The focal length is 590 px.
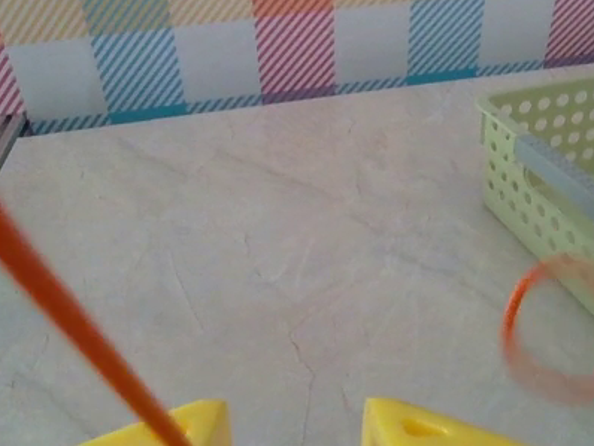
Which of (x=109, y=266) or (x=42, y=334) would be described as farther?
(x=109, y=266)

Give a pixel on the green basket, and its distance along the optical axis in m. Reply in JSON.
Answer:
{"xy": [563, 169], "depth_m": 0.310}

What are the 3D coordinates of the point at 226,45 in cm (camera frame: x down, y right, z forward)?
(-19.4, -7.8, 63.5)

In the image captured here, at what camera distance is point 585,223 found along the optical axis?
0.32 meters

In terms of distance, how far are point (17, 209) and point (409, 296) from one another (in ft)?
1.05

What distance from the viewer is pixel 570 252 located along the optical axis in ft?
1.10

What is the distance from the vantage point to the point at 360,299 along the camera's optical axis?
361 millimetres

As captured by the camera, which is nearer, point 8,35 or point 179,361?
point 179,361

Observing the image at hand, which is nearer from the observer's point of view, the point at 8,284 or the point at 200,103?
the point at 8,284

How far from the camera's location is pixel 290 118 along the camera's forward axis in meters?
0.58

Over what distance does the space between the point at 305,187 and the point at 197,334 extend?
0.17m

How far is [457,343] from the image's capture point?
1.070 feet

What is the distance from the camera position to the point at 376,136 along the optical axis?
0.54 meters

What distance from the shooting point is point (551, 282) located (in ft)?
1.18

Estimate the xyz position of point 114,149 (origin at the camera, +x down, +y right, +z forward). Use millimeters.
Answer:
(-69, -173, 551)

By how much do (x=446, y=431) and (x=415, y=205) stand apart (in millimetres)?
372

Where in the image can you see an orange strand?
(5, 240)

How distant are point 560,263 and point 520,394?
0.308ft

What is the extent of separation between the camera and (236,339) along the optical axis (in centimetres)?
33.9
